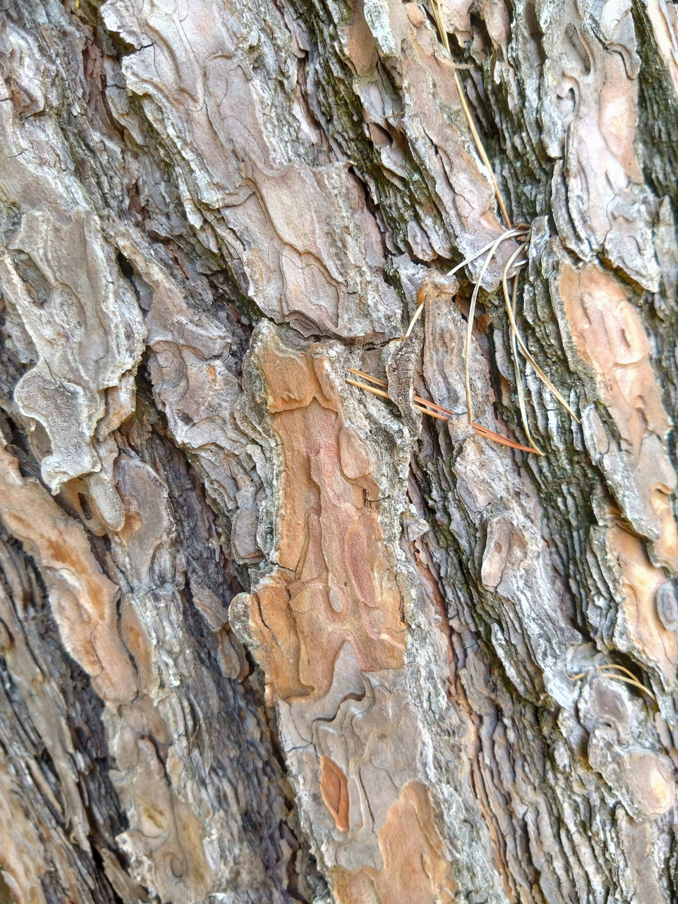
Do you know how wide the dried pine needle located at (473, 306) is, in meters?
The estimated width of the dried pine needle located at (473, 306) is 0.001 m.

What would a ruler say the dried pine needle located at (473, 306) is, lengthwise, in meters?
The overall length of the dried pine needle located at (473, 306) works out to 0.050 m.

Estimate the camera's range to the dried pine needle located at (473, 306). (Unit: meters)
The dried pine needle located at (473, 306) appears at a camera distance of 0.159 m.

